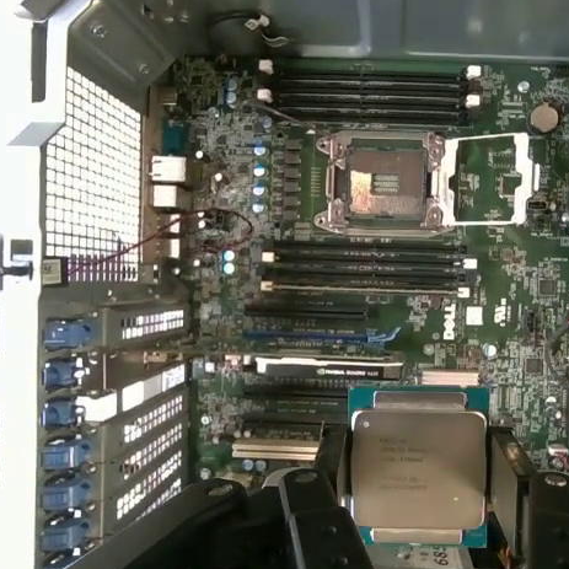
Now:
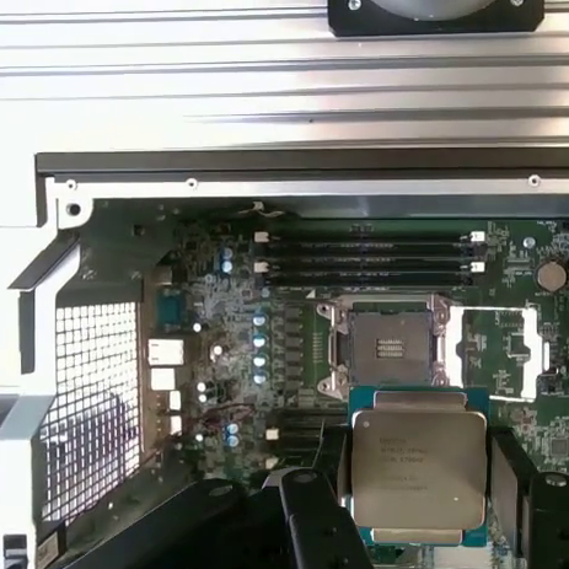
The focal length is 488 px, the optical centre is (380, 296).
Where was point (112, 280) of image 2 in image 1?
[120, 64]
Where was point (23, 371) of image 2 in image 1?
[35, 100]
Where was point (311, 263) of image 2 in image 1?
[312, 98]
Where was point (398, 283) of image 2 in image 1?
[396, 120]
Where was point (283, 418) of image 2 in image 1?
[279, 248]
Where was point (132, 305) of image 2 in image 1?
[137, 115]
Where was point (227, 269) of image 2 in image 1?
[231, 101]
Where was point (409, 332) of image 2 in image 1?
[405, 169]
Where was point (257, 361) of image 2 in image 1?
[256, 191]
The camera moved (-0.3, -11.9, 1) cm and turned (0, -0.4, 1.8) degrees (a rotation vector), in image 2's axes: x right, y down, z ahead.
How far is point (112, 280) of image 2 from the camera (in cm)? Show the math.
Same point in image 1: (120, 64)
Lens distortion: small
Without the rotation = (120, 64) rotated by (0, 0.4, -1.8) degrees = (117, 73)
Parallax in y = 73 − 280 = -207 px
Pixels from centre = 73 − 296 = -223 px
Depth = (focal length × move down − pixels from centre × move ahead) / parallax = (488 × (-11.9) − (-223) × 1) / (-207) = (-5807.2 − (-223)) / (-207) = -5584.2 / (-207) = 27.0 cm
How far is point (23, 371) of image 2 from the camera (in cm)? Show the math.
Same point in image 1: (35, 100)
Lens distortion: too large to triangulate
Depth by eye ≈ 21.4 cm
